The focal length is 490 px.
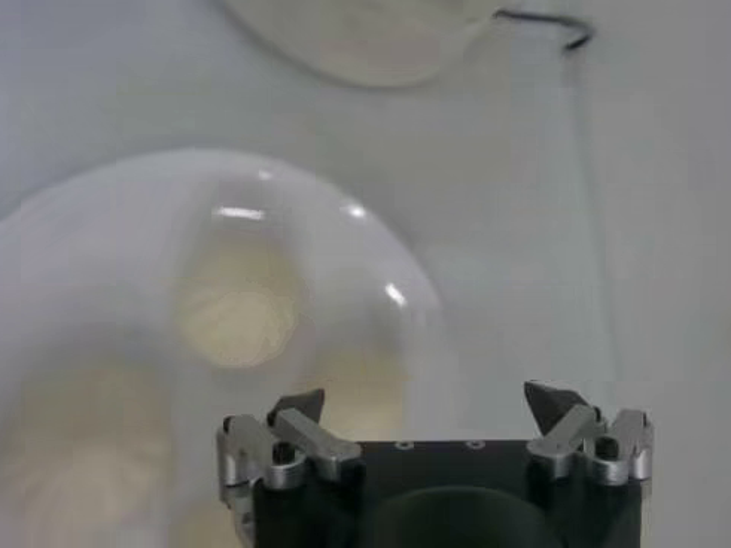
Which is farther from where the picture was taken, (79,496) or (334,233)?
(334,233)

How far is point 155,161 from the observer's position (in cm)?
31.6

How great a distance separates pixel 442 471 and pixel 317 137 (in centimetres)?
29.2

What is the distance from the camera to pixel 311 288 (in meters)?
0.346

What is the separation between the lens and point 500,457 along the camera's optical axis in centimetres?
15.0

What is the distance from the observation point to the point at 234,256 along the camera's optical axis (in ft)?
1.067

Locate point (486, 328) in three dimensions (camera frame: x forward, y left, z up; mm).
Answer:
(414, -104, -47)

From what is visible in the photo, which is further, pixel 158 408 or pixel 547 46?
pixel 547 46

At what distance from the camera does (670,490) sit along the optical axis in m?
0.440

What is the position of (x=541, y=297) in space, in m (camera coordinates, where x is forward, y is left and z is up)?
(0.451, -0.166, -0.022)

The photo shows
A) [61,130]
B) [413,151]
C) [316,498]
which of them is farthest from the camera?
[413,151]

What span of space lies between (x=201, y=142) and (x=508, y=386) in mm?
306

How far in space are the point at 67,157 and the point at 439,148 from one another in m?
0.277

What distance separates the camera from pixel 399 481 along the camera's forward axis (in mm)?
142

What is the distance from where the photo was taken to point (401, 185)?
1.331ft

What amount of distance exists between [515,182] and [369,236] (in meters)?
0.183

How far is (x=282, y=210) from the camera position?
0.343 metres

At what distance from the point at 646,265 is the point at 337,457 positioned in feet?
1.455

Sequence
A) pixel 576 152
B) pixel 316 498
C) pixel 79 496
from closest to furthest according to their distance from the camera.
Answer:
pixel 316 498 → pixel 79 496 → pixel 576 152

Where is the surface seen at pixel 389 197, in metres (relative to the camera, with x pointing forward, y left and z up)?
(0.398, -0.020, 0.062)

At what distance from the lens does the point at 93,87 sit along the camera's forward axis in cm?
31.7

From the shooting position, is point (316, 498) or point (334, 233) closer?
point (316, 498)

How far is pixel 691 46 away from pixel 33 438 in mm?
594
